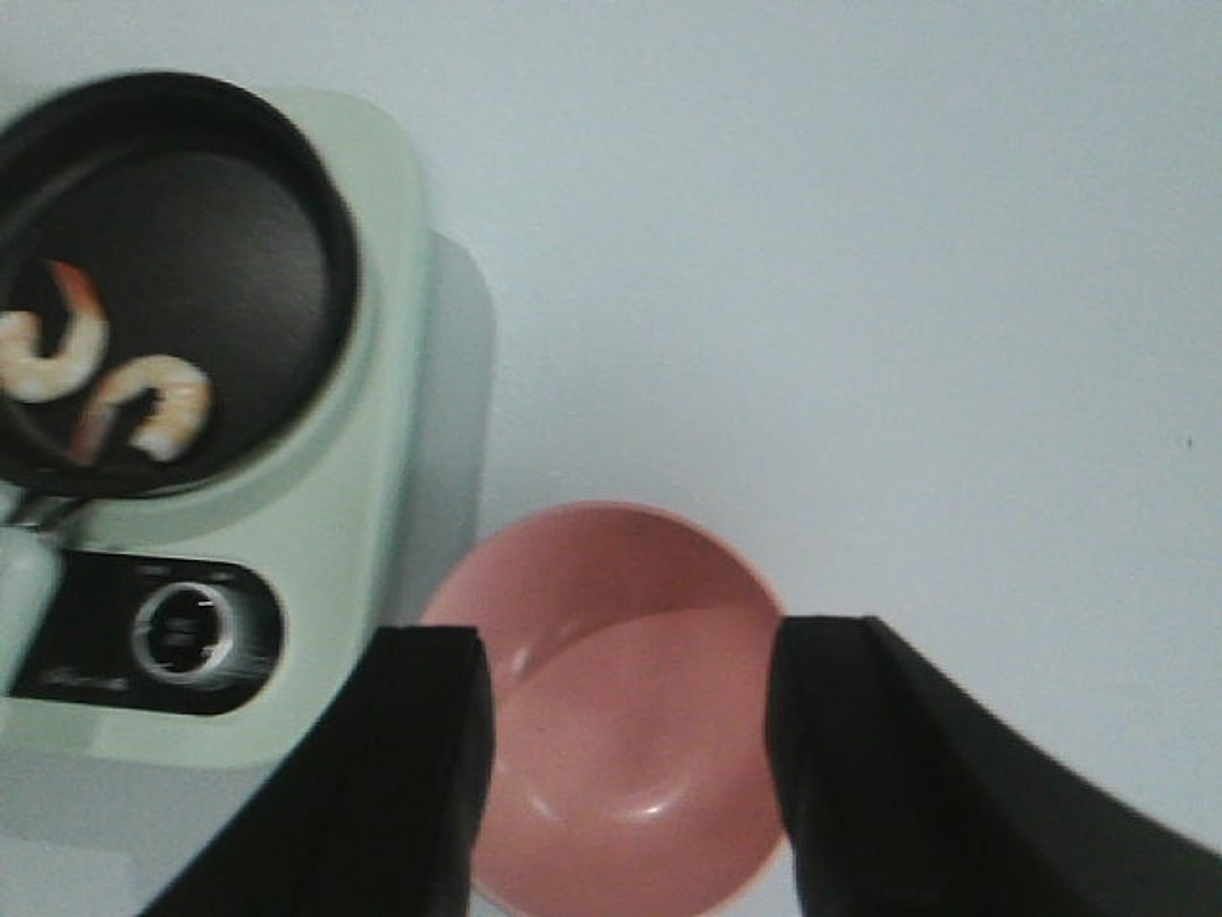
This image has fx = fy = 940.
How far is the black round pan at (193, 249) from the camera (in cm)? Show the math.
Real size ≈ 15.0 cm
Edge pixels: (179, 73), (179, 491)
Size in pixels = 491 − 73 = 418 px
Distance = focal length × real size ÷ size in pixels = 940 × 15.0 ÷ 418 = 33.7 cm
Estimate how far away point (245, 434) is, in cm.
31.5
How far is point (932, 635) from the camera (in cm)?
33.9
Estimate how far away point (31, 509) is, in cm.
31.4
